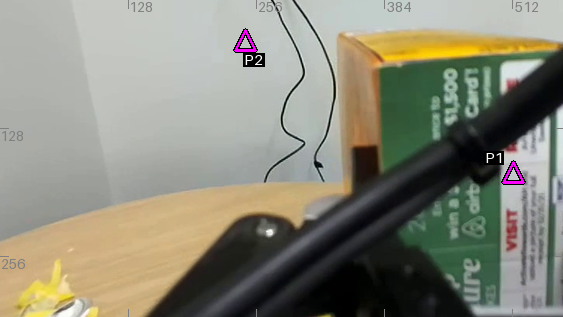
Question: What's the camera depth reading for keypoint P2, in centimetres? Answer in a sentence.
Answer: The camera is 142.4 cm from keypoint P2.

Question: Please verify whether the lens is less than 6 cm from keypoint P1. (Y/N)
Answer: N.

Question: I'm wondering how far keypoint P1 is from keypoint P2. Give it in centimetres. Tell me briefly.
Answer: About 133.2 cm.

